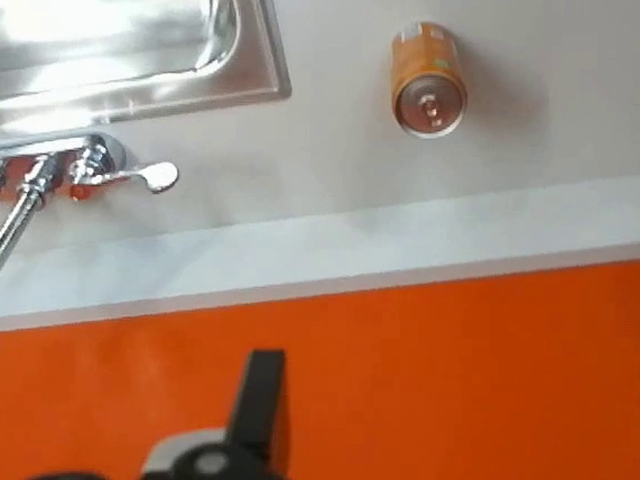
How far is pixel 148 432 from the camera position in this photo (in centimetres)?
64.2

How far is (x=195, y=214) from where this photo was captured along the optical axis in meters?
0.813

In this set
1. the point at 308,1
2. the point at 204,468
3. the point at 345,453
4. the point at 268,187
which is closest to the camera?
the point at 204,468

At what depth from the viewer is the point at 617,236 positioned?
70.4cm

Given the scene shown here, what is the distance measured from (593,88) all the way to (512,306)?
0.678ft

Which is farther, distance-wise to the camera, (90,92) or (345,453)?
(90,92)

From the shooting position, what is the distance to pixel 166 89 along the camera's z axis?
2.422 feet

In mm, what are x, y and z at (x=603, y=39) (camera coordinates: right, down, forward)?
(239, -168, 688)

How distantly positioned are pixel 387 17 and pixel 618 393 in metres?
0.353

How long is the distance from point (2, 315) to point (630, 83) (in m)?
0.604

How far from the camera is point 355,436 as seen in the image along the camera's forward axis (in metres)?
0.602

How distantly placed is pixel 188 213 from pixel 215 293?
109 millimetres

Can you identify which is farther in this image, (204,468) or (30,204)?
(30,204)

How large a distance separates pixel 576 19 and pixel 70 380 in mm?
523

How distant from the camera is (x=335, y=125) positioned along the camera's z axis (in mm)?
750

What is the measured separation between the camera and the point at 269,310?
72.9cm

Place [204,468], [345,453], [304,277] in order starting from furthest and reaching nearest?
[304,277], [345,453], [204,468]

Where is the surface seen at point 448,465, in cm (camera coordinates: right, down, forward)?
(9.1, 15.9, 56.5)

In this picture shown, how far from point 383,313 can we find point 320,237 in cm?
11.7

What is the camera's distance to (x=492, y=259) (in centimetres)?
70.9

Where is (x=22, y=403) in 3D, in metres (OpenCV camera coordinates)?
(-0.250, 0.138, 0.694)

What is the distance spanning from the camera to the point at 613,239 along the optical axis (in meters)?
0.702

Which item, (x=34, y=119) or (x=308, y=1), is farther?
(x=34, y=119)
